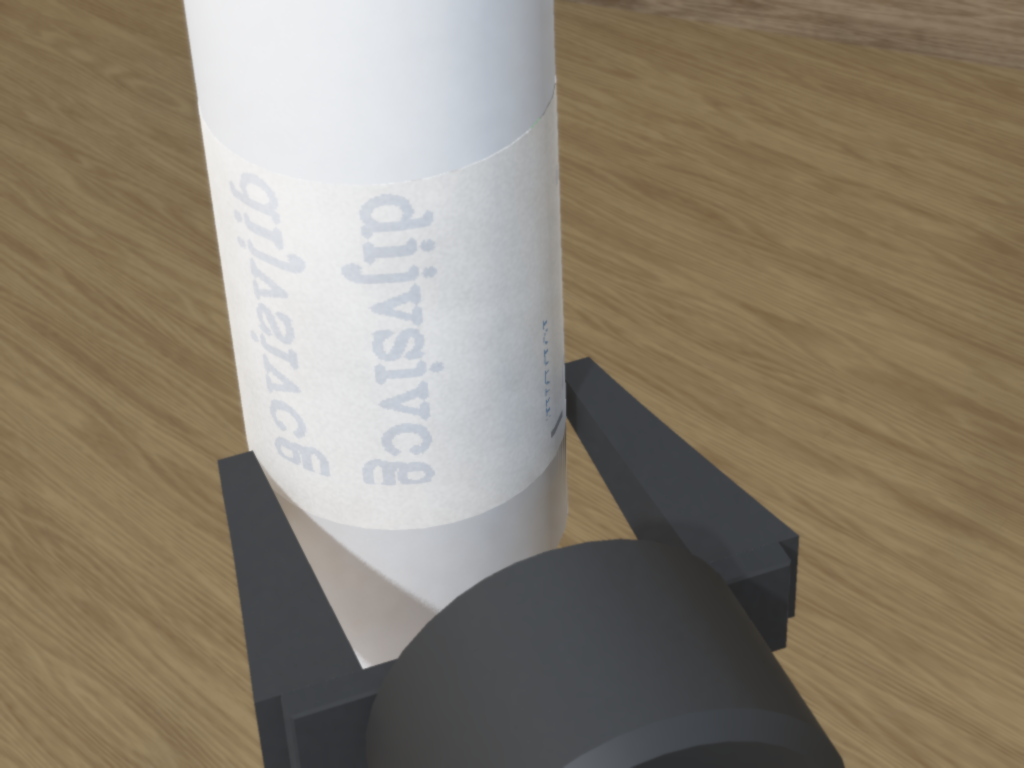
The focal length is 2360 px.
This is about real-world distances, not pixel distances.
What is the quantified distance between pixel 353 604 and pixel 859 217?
6.881ft

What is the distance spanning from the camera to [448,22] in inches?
14.10

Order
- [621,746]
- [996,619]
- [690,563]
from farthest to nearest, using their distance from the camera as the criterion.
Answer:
[996,619] > [690,563] > [621,746]

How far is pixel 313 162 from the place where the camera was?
37.2 cm

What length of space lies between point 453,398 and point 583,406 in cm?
4.1

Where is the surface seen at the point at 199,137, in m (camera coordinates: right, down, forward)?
(-0.389, -0.307, 2.938)

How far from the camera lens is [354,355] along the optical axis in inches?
15.59

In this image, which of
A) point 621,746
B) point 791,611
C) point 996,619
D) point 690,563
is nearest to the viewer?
point 621,746

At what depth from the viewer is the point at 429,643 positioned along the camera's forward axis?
1.200 feet

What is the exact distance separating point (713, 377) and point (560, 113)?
619 mm

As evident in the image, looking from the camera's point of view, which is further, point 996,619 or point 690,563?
point 996,619

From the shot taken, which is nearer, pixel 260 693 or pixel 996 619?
pixel 260 693

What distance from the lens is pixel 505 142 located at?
0.379m

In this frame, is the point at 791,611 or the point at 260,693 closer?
the point at 260,693

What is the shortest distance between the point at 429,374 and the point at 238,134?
0.053m

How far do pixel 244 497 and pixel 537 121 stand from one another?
0.090 metres

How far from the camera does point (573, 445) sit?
7.361ft

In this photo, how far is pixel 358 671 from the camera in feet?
1.252

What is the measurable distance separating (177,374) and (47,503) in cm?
22.6

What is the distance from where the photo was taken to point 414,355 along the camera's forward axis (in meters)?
0.396

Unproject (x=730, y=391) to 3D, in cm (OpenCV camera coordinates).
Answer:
(21.0, 0.7, 226.8)

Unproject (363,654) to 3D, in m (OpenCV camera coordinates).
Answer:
(-0.029, 0.052, 0.455)

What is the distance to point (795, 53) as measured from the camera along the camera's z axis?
2.818 meters
